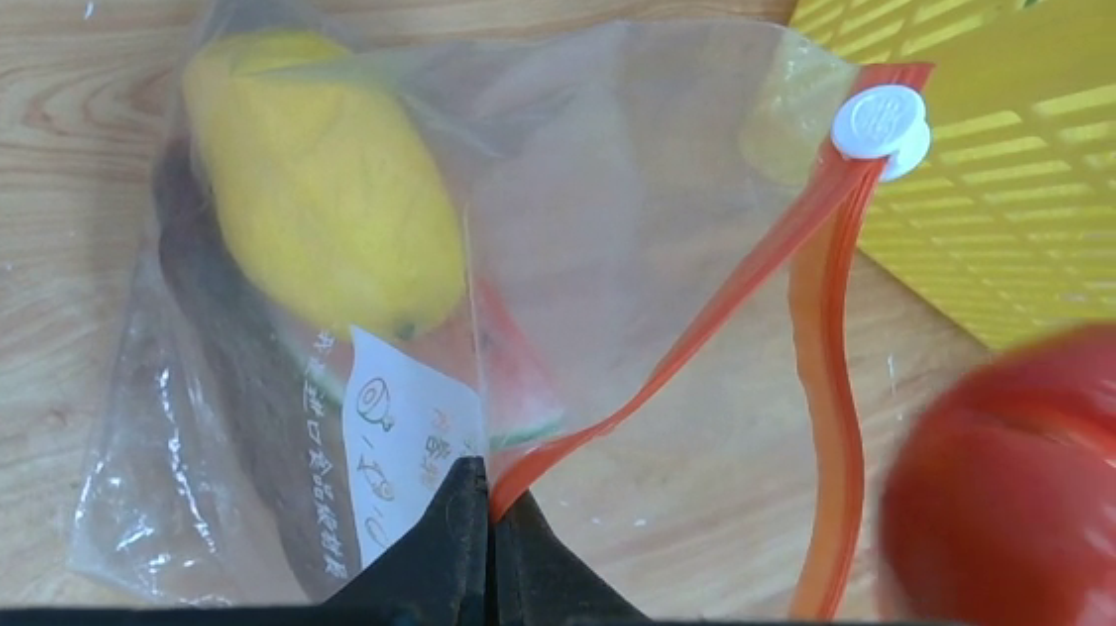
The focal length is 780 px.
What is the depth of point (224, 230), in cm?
27.9
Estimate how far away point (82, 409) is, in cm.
30.3
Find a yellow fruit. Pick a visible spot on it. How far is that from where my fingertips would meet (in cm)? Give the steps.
Where the fingertips would meet: at (490, 483), depth ≈ 14.9 cm
Yellow fruit: at (337, 220), depth ≈ 27.4 cm
Forward = object depth − fingertip depth = 27.4 − 14.9 = 12.5 cm
Right of the fingertips ≈ -5.4 cm
Down from the fingertips ≈ -7.7 cm
Total distance = √(forward² + right² + down²) = √(12.5² + (-5.4)² + (-7.7)²) = 15.6 cm
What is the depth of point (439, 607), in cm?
8.0
